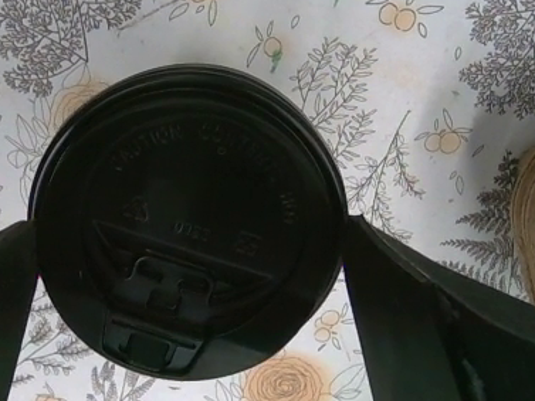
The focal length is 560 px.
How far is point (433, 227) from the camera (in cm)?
26.9
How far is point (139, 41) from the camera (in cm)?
25.0
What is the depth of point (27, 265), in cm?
13.9
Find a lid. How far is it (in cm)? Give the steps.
Location: (188, 207)
Edges: (163, 69), (217, 376)
Apparent span = sqrt((217 - 163)^2 + (376 - 69)^2) = 312 px
Actual span: about 9.2 cm
Depth = focal length * actual span / apparent span = 560 * 9.2 / 312 = 16.5 cm
